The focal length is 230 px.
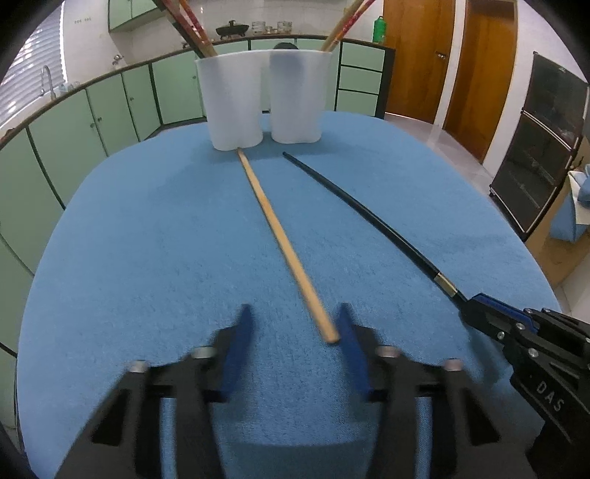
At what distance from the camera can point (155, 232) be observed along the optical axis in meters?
0.16

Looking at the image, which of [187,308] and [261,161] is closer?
[187,308]

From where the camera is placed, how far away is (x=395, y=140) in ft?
0.97

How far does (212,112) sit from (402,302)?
259 mm

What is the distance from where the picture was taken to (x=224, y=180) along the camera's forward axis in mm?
208

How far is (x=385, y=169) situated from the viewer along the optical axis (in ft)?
0.76

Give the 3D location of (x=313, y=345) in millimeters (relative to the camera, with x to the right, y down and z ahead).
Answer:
(10, 51, 115)

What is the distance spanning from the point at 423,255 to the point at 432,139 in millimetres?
2261

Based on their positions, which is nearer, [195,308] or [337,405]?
[337,405]

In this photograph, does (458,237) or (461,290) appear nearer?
(461,290)

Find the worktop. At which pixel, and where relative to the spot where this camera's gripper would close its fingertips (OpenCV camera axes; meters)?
[147, 239], offset (-0.122, -0.043, 0.028)

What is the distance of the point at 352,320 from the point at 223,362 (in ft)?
0.21

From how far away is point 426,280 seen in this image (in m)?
0.14

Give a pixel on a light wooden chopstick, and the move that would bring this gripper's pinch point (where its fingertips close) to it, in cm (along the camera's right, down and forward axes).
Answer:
[280,235], offset (-1.0, -4.5, 2.8)

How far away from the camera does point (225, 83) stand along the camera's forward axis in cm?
18.0

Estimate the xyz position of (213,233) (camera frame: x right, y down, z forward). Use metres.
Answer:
(-0.062, -0.013, 0.164)

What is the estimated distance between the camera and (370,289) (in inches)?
5.41

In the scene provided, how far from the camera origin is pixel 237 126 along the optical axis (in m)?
0.23

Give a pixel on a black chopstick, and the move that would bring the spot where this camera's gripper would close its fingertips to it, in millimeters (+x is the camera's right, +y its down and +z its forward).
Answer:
(369, 217), offset (61, -61, 46)

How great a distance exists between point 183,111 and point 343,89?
1.46m
